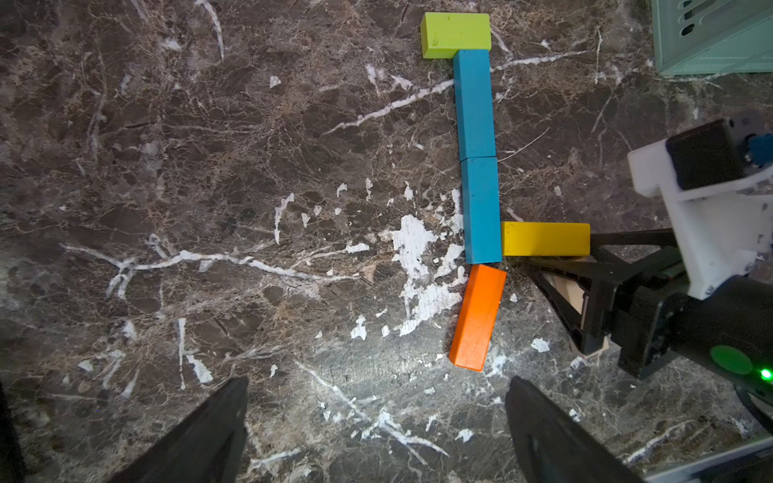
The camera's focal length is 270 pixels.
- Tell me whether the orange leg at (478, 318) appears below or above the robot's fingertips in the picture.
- above
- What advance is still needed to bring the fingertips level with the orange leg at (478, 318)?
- 131 millimeters
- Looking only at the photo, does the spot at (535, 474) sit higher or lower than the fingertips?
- lower
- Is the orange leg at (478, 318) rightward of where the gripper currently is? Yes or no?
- yes
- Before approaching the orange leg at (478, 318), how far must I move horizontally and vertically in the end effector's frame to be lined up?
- right 93 millimeters and down 84 millimeters
